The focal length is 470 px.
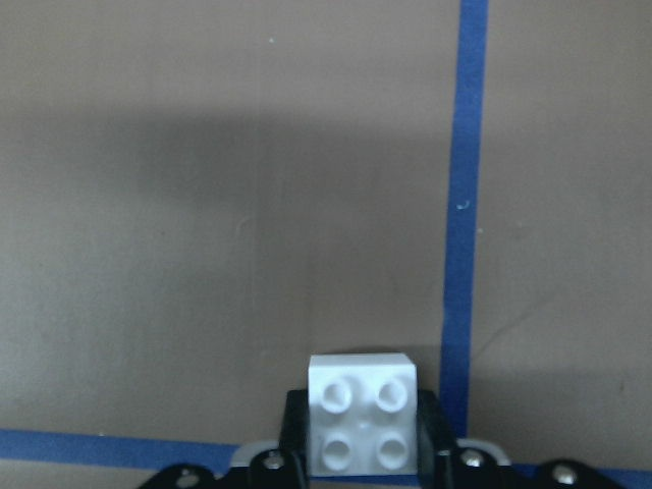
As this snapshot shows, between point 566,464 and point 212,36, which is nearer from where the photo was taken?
point 566,464

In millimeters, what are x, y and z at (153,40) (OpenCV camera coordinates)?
(-65, -75, 173)

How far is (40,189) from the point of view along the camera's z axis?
17.1 centimetres

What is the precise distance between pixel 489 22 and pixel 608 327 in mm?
120

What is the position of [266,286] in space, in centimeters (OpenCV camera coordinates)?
(-2.3, 1.5, 17.0)

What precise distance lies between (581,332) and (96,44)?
20.6 cm

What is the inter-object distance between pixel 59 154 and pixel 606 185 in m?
0.200

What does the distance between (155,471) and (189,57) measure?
0.149 meters

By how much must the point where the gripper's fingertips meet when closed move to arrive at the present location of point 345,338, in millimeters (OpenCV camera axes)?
(-6, -24, 8)

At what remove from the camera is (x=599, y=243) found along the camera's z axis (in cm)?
17.2

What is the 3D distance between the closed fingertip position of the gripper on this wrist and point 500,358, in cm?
5.3

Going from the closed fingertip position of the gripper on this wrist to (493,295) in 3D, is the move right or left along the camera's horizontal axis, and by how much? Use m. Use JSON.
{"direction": "right", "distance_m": 0.047}

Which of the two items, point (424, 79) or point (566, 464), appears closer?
point (566, 464)

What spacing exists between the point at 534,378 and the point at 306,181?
0.108 meters

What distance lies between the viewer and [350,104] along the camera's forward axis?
173mm

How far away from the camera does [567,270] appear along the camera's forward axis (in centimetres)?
17.1

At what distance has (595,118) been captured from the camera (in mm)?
174

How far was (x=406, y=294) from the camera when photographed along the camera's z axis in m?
0.170

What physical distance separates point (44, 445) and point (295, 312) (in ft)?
0.330

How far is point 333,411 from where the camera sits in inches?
5.68

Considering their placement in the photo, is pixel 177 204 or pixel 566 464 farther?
pixel 177 204

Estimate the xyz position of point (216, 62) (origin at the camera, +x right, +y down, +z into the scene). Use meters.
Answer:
(-0.042, -0.067, 0.173)

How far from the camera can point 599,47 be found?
0.175 metres

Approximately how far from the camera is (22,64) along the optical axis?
172 mm
